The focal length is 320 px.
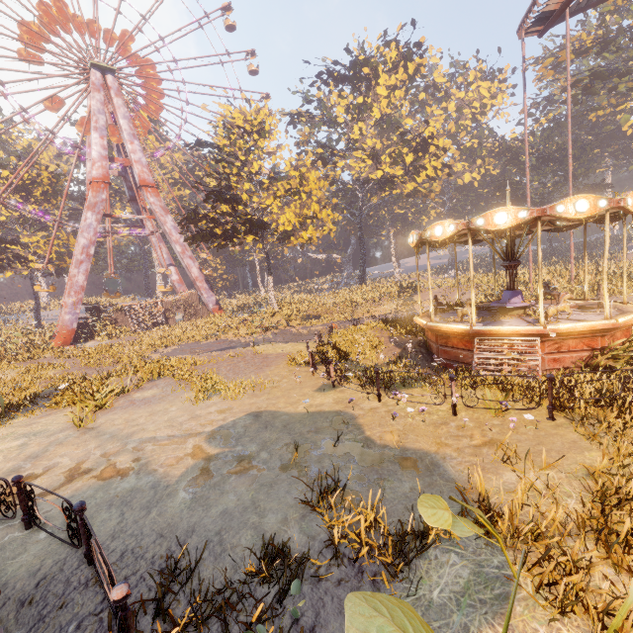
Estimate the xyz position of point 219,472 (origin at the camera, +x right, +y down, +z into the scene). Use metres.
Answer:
(-2.00, 3.20, 6.51)

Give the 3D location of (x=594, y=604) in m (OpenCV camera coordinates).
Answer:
(2.91, 3.01, 3.31)

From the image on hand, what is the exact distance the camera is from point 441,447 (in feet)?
21.4

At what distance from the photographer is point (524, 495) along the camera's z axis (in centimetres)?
458

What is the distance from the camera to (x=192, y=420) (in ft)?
30.0

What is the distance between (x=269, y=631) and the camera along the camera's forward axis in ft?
10.4

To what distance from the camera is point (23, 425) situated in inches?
397

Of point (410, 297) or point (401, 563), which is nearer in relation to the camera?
point (401, 563)

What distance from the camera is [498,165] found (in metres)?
60.0

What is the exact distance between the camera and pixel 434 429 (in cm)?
721

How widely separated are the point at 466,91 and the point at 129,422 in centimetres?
6712

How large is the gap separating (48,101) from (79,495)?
1650 inches

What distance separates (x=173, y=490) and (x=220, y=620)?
115 inches

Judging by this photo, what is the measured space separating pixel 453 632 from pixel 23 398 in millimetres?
16464

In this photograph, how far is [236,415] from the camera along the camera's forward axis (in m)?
9.24

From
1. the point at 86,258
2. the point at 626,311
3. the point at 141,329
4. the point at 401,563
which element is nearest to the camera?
the point at 401,563

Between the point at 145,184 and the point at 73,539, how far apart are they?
3640 centimetres

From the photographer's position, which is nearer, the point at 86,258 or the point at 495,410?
the point at 495,410

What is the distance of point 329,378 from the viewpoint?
10.7 meters

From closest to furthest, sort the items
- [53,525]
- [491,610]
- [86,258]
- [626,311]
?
1. [491,610]
2. [53,525]
3. [626,311]
4. [86,258]

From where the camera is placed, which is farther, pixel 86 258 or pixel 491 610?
pixel 86 258

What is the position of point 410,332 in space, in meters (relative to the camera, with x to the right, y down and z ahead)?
(4.69, 0.81, 15.70)

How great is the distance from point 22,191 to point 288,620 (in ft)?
164
